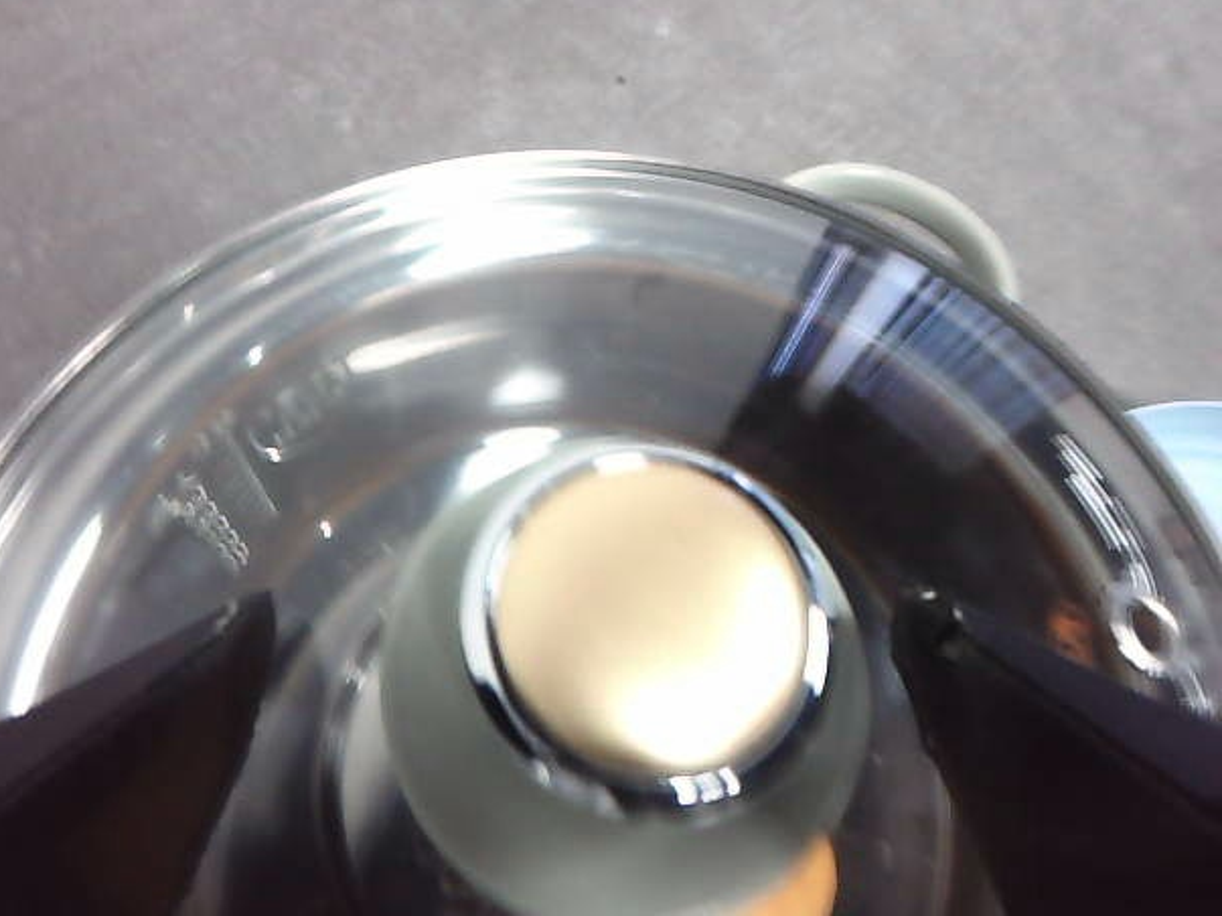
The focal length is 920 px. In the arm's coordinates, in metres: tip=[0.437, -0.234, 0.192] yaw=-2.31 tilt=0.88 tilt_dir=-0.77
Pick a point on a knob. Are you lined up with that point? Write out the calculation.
Knob: at (643, 655)
Spot straight below the gripper: (588, 616)
Error right in the image ~ 0.007 m
Error up in the image ~ -0.010 m
Image right, in the arm's axes = (cos(yaw), sin(yaw)) = (cos(-2.31), sin(-2.31)) = (-0.674, -0.739)
Image up, in the arm's axes = (-sin(yaw), cos(yaw)) = (0.739, -0.674)
Move = error right * image right + error up * image up = 0.007 * (-0.674, -0.739) + (-0.010) * (0.739, -0.674) = (-0.012, 0.002) m
Goal = tip + move = (0.437, -0.234) + (-0.012, 0.002) = (0.425, -0.232) m
Length of the move = sqrt((-0.012)**2 + 0.002**2) = 0.012 m
Lined up (within 0.02 m)? 0.012 < 0.02, so yes
